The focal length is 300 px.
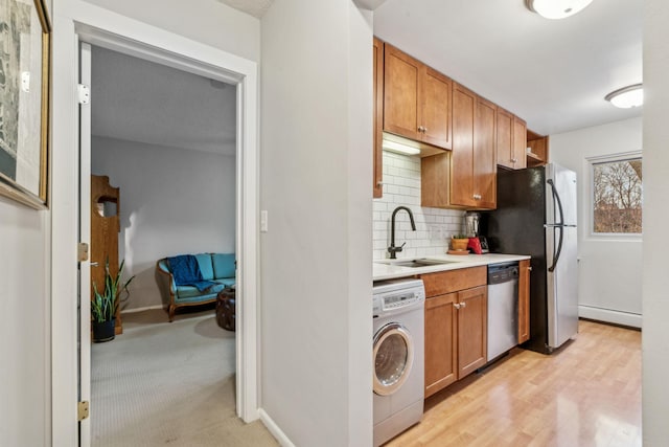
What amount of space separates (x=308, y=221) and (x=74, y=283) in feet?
3.65

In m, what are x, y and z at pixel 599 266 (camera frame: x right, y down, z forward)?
(3.36, 0.54, 3.82)

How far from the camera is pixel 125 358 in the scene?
2.77 m

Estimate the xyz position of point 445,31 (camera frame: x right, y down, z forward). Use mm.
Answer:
(738, -1268, 1996)

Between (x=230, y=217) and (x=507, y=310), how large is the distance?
4440 mm

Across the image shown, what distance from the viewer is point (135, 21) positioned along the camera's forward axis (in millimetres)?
1499

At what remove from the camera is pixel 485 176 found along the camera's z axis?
3.06m

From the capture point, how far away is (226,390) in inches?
87.3

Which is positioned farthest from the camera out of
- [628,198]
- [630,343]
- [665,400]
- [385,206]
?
[628,198]

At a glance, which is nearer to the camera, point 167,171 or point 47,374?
point 47,374

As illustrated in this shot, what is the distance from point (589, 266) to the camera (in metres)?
3.91

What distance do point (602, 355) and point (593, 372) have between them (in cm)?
50

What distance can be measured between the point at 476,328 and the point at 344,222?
168 centimetres

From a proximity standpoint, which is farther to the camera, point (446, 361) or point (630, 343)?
point (630, 343)

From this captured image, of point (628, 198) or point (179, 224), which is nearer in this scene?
point (628, 198)

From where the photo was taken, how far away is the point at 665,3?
52 centimetres

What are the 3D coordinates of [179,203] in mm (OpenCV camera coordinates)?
(-2512, -321, 4875)

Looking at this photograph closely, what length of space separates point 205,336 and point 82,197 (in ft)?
7.82

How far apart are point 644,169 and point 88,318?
6.90 ft

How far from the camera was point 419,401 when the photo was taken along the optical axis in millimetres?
1815

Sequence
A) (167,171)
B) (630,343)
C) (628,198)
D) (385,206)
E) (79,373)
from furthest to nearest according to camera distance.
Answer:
(167,171)
(628,198)
(630,343)
(385,206)
(79,373)

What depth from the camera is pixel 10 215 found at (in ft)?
2.52

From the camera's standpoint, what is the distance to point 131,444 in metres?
1.67
